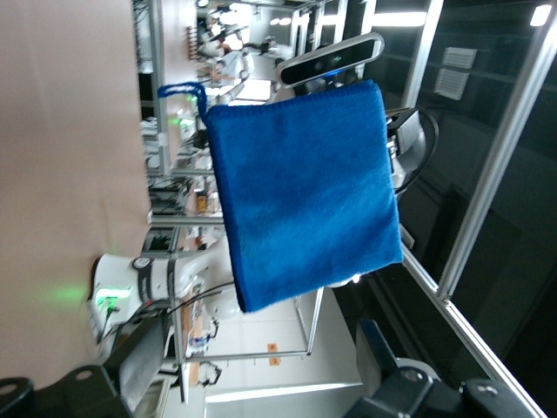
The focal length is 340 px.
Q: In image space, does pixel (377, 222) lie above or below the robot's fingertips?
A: Above.
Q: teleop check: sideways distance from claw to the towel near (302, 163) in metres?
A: Right by 0.025m.
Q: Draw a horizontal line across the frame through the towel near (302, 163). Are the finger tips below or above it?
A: Below.
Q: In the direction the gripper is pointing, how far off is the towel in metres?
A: 0.085m.
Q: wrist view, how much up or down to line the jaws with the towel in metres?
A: Up by 0.090m.
